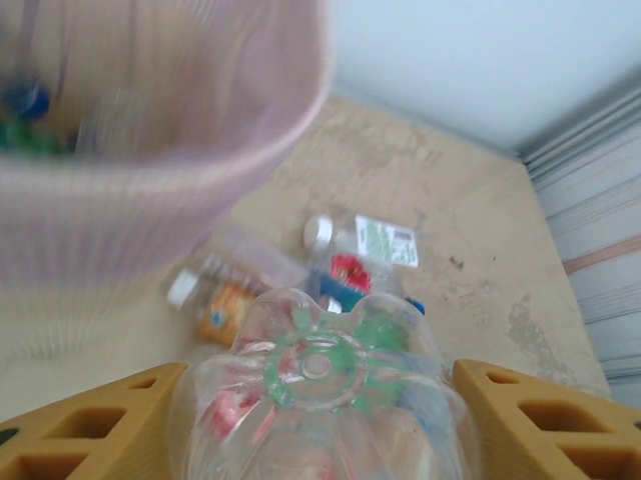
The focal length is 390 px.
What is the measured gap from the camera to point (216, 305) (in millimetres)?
333

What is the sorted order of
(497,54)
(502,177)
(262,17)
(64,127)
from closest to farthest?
1. (262,17)
2. (64,127)
3. (497,54)
4. (502,177)

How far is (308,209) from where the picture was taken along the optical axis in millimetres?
501

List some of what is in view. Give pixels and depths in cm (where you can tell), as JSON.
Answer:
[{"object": "clear bottle", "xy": [321, 365]}, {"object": "bin", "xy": [150, 200], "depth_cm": 8.8}]

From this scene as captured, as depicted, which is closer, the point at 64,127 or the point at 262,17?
the point at 262,17

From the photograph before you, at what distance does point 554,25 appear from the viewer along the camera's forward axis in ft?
2.158

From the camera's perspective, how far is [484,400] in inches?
3.08

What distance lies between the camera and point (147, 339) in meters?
0.345

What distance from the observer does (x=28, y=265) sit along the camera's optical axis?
11.2 centimetres

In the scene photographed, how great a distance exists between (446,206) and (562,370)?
1.071ft

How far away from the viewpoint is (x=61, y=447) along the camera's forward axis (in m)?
0.059

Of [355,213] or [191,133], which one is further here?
[355,213]

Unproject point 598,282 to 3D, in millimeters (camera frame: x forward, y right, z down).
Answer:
(775, 566, 90)

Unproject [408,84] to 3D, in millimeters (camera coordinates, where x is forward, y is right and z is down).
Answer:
(746, 176, -294)

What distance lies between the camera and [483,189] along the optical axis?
737mm

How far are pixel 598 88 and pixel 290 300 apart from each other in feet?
3.206

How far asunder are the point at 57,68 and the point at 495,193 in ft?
2.335

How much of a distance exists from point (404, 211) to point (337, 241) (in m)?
0.185
